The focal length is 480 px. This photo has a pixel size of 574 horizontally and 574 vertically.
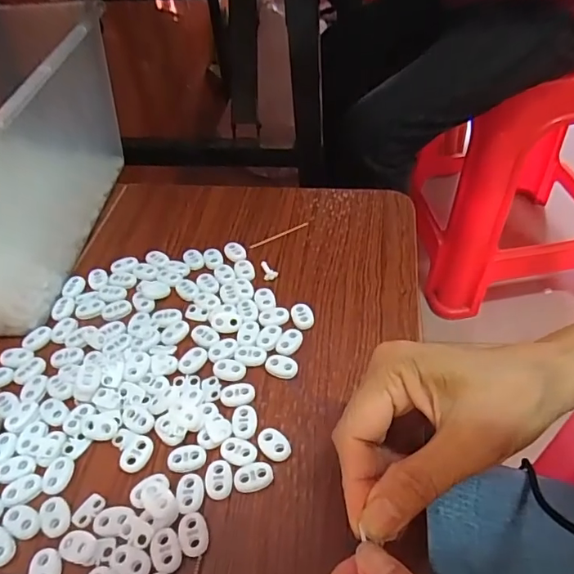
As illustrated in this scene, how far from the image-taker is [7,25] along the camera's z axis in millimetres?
474

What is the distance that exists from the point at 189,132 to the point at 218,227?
5.518 ft

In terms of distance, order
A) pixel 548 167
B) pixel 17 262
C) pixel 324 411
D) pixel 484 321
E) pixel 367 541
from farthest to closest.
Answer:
1. pixel 548 167
2. pixel 484 321
3. pixel 17 262
4. pixel 324 411
5. pixel 367 541

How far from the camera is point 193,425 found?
29.7cm

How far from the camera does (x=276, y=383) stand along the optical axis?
1.062ft

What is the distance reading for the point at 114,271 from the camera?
40.7 centimetres

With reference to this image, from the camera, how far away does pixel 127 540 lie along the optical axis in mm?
254

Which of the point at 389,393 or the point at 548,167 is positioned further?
the point at 548,167

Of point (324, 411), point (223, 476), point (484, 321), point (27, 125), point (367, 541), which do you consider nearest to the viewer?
point (367, 541)

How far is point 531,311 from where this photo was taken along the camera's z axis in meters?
1.014

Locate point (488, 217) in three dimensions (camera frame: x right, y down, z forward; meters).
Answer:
(0.384, -0.130, 0.917)

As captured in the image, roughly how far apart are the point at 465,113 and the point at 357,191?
0.358m

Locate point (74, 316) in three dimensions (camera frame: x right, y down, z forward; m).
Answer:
(-0.165, 0.023, 0.380)

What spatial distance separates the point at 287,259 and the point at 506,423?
242 mm

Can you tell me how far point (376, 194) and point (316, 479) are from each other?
28.3 cm

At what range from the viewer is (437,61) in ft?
2.311

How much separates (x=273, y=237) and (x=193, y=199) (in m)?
0.099

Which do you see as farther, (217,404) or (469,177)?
(469,177)

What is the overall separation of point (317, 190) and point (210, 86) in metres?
1.506

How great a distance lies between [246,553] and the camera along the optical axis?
0.251m

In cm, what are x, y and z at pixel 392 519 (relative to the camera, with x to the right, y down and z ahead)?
(4.6, 10.2, 20.4)

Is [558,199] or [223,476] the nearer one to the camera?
[223,476]

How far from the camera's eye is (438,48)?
2.308 feet
